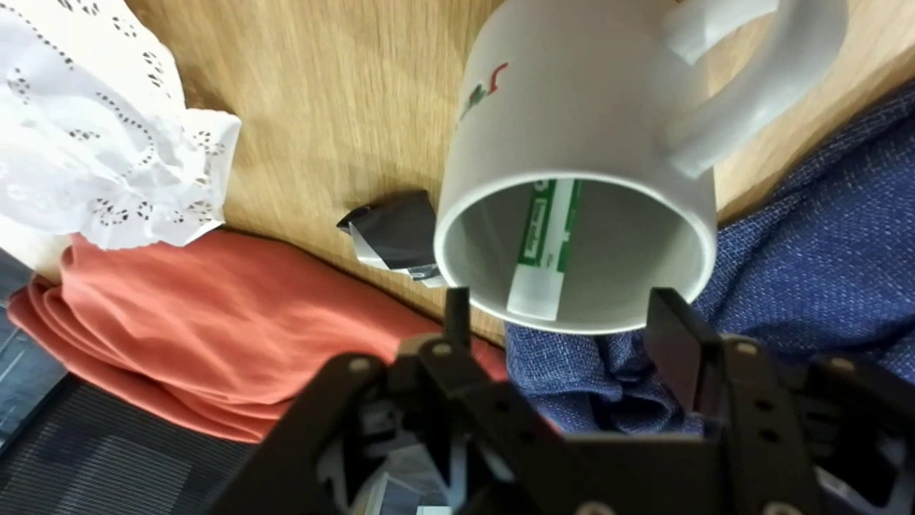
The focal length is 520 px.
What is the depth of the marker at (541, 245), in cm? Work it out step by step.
Physical size ≈ 1.7 cm
Opposite edges: (522, 241), (568, 252)
Size in pixels = √((568 - 522)² + (252 - 241)²) = 47 px
Distance = focal length × physical size / size in pixels = 520 × 1.7 / 47 = 18.8 cm
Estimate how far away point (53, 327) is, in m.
0.483
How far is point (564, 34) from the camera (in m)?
0.170
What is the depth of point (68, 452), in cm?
87.9
